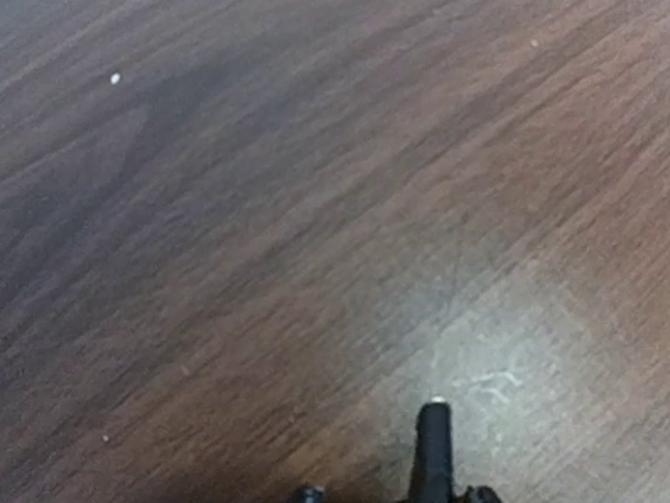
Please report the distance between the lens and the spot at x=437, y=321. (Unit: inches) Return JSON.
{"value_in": 4.4}
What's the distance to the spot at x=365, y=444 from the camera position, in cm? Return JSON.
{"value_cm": 10.5}
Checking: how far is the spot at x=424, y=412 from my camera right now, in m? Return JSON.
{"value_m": 0.105}
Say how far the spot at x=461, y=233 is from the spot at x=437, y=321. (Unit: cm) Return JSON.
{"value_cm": 2.0}
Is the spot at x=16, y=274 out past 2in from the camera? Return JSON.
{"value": true}
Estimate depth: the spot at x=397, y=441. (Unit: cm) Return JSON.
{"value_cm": 10.4}
